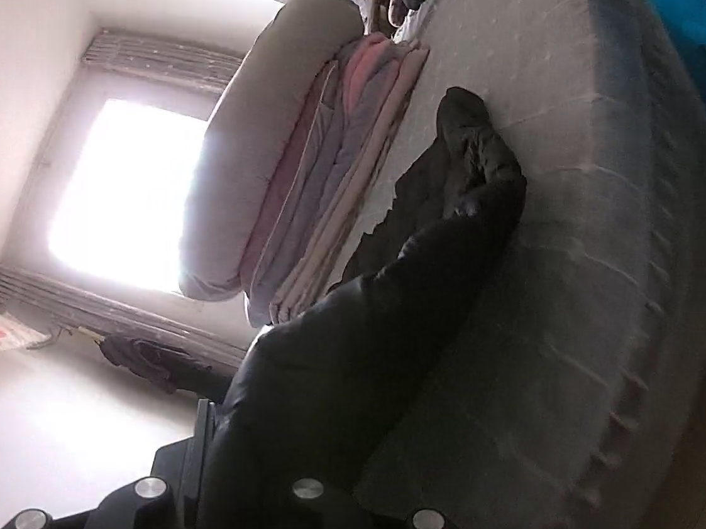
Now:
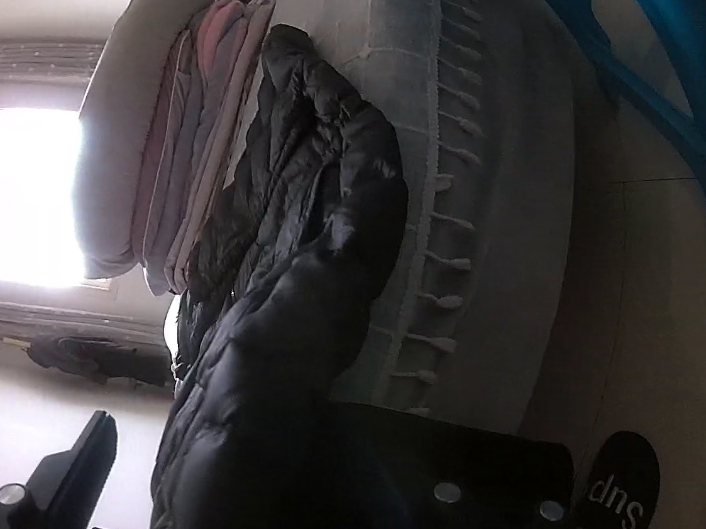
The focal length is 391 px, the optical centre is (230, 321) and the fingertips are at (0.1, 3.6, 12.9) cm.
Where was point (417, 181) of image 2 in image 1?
[618, 335]
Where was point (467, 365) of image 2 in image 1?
[601, 516]
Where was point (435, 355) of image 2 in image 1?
[583, 506]
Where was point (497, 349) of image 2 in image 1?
[626, 500]
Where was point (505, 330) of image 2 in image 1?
[636, 484]
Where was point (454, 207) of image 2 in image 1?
[636, 364]
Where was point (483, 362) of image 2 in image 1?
[612, 513]
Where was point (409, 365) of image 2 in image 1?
[562, 515]
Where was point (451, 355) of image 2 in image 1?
[594, 506]
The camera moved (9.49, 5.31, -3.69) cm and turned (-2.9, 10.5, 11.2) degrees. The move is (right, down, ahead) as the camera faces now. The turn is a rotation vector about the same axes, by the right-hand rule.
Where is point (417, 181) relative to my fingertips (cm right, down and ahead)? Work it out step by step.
Same point in image 1: (618, 335)
Lens distortion: too large to triangulate
Depth by eye ≈ 24.7 cm
Right of the camera ≈ 13.6 cm
Down from the camera ≈ -10.1 cm
From the fingertips = (right, down, depth) − fingertips = (13.6, -10.1, 24.7) − (0.1, 3.6, 12.9) = (13.5, -13.7, 11.8) cm
Would the fingertips close on that exact spot? no
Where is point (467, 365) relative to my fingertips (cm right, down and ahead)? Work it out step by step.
Same point in image 1: (601, 516)
Lens distortion: too large to triangulate
Depth by eye ≈ 26.4 cm
Right of the camera ≈ 18.6 cm
Down from the camera ≈ 3.5 cm
From the fingertips = (right, down, depth) − fingertips = (18.6, 3.5, 26.4) − (0.1, 3.6, 12.9) = (18.5, -0.1, 13.5) cm
Would the fingertips close on that exact spot? no
